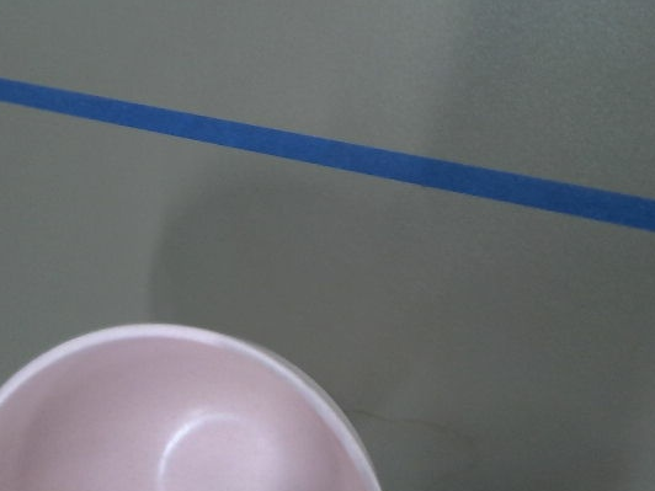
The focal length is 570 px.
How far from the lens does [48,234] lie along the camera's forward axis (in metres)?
0.25

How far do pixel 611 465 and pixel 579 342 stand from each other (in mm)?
44

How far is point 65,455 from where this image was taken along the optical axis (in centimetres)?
18.8

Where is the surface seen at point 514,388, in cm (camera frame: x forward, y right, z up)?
(20.1, 6.6, -5.1)

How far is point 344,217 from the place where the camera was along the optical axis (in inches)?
8.41

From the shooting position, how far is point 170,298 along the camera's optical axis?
0.24 meters

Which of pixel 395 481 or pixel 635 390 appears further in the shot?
pixel 395 481

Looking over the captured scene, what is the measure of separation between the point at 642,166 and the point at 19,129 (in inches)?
9.89

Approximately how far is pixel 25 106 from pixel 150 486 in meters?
0.17

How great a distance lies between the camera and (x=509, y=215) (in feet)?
0.65

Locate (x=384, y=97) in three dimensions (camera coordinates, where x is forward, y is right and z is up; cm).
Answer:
(20.5, 2.1, 5.4)

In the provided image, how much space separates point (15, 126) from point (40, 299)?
78 mm

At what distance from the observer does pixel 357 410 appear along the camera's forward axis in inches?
8.62

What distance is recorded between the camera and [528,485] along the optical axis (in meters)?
0.20

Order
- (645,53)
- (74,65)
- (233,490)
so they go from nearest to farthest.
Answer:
(645,53) → (233,490) → (74,65)

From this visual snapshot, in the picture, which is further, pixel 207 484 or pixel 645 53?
pixel 207 484

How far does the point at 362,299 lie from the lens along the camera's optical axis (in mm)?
215

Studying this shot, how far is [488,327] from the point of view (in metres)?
0.20

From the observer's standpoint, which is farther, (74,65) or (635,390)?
(74,65)

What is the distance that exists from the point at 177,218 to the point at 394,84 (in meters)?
0.10

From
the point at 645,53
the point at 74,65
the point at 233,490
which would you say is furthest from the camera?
the point at 74,65

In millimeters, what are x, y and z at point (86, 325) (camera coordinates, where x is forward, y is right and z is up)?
(252, -106, -35)

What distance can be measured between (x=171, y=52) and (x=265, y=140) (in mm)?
54
